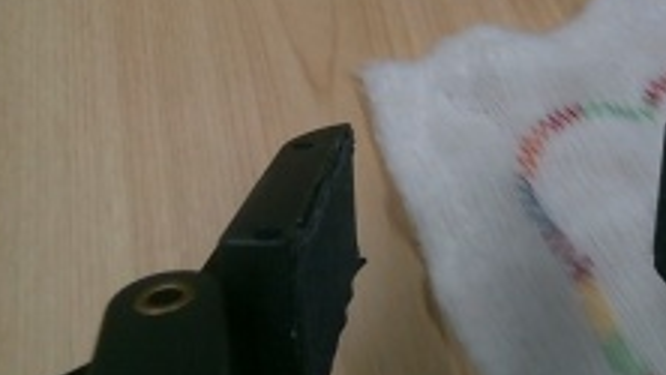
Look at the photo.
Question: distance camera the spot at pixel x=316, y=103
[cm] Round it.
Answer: 14 cm

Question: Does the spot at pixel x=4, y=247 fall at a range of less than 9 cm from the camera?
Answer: no

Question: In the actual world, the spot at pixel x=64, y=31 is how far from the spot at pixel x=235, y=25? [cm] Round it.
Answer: 4 cm

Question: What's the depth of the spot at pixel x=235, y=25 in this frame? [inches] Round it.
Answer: 6 in

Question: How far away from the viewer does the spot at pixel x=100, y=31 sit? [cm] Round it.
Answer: 16 cm

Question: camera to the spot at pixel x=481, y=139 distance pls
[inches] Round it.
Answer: 5 in

